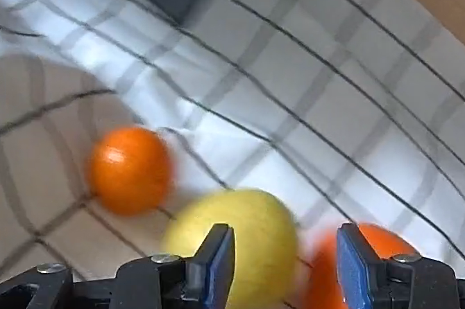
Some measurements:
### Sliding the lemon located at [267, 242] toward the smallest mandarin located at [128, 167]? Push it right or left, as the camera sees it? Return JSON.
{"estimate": "left"}

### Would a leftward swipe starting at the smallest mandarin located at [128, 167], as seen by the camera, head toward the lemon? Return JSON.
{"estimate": "no"}

